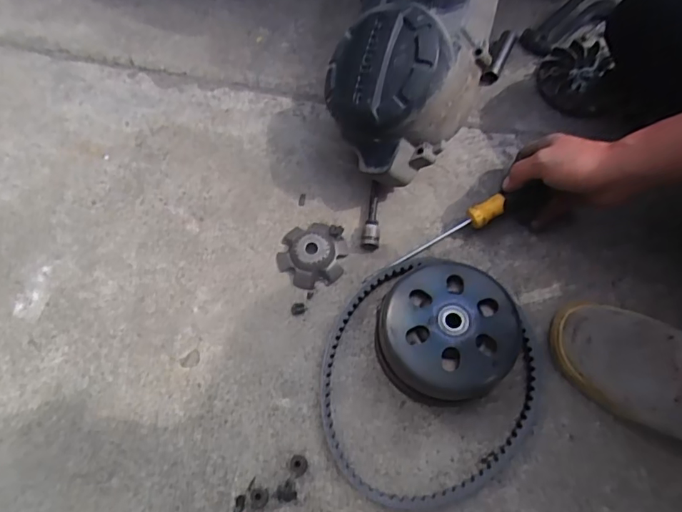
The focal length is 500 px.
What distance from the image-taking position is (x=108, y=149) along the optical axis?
2.167 feet

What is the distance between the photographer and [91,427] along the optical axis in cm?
51.6

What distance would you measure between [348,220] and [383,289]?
9.6 centimetres

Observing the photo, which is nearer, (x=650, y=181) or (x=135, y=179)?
(x=650, y=181)

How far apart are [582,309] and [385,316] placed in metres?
0.208

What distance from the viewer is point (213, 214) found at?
617 mm

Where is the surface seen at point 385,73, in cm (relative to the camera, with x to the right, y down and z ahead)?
(4.5, -18.7, 51.8)

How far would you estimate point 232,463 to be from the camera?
0.509m

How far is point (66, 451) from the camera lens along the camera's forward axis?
50.7cm

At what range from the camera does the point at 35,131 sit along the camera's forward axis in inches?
25.49

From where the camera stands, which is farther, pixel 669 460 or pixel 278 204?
pixel 278 204

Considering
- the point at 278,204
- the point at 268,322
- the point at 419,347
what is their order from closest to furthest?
the point at 419,347 < the point at 268,322 < the point at 278,204

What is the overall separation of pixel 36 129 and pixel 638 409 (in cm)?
77.0

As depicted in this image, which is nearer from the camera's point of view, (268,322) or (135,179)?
(268,322)

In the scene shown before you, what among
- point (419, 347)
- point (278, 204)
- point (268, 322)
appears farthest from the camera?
point (278, 204)

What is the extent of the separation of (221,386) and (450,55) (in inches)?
16.60

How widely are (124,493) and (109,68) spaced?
1.831ft

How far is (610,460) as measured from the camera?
0.504 meters

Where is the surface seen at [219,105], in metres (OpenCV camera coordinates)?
(-0.167, -0.206, 0.679)

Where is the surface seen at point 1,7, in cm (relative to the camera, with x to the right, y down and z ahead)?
(-51.6, -37.6, 73.1)

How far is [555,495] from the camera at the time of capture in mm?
492

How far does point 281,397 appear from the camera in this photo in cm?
53.3

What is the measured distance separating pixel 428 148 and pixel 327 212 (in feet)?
0.461
